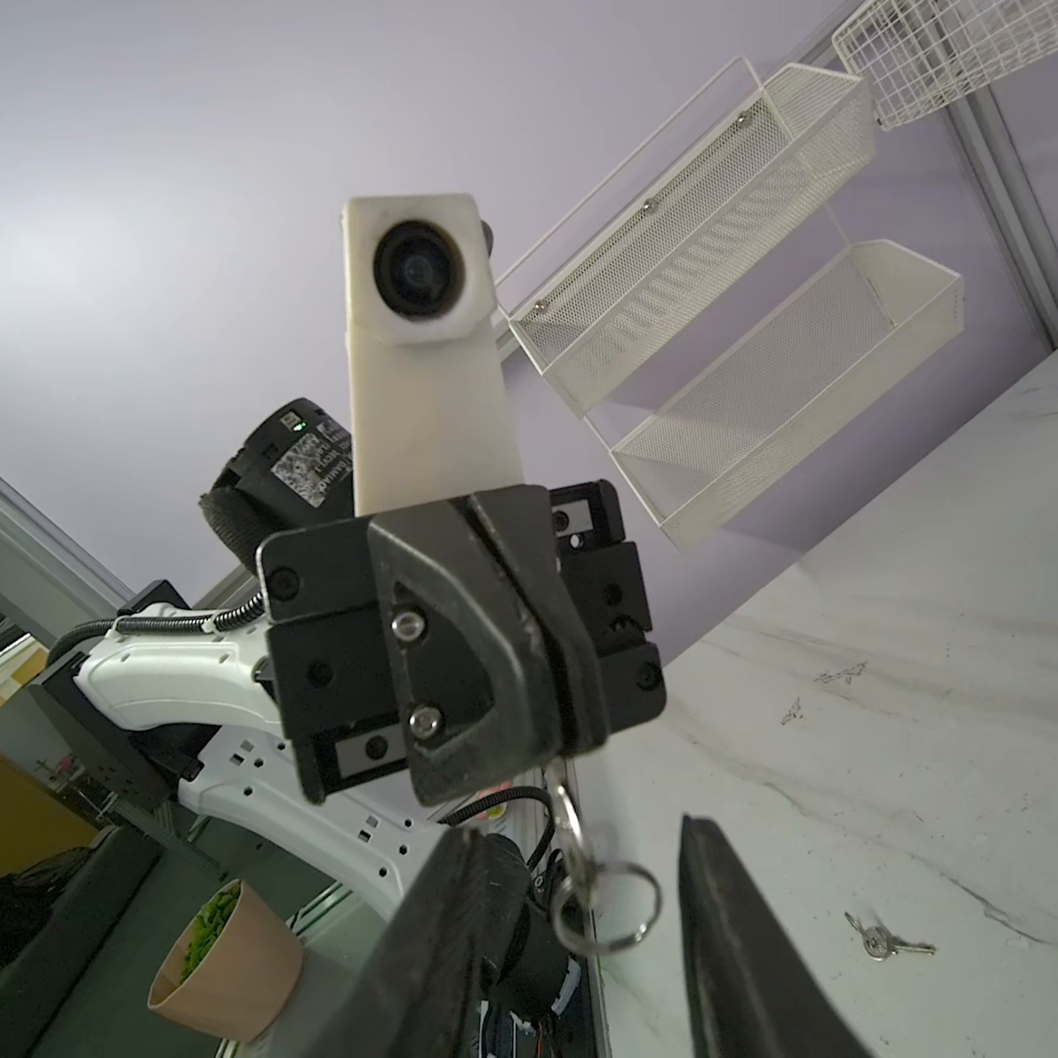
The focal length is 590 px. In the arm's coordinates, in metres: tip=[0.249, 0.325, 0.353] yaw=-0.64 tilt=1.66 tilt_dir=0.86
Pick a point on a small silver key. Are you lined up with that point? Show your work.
Small silver key: pixel (880, 942)
Where the gripper would land if it went straight down: (566, 850)
Error right in the image ~ -0.013 m (measured in the arm's xy plane; from this camera angle, the point appears right of the landing spot)
Error up in the image ~ 0.183 m (measured in the arm's xy plane; from this camera angle, the point appears below the landing spot)
Image right, in the arm's axes = (cos(yaw), sin(yaw)) = (cos(-0.64), sin(-0.64)) = (0.802, -0.597)
Image up, in the arm's axes = (-sin(yaw), cos(yaw)) = (0.597, 0.802)
Move = error right * image right + error up * image up = -0.013 * (0.802, -0.597) + 0.183 * (0.597, 0.802) = (0.099, 0.155) m
Goal = tip + move = (0.249, 0.325) + (0.099, 0.155) = (0.348, 0.480) m
Length of the move = sqrt(0.099**2 + 0.155**2) = 0.184 m
Lined up (within 0.02 m)? 0.184 >= 0.02, so no
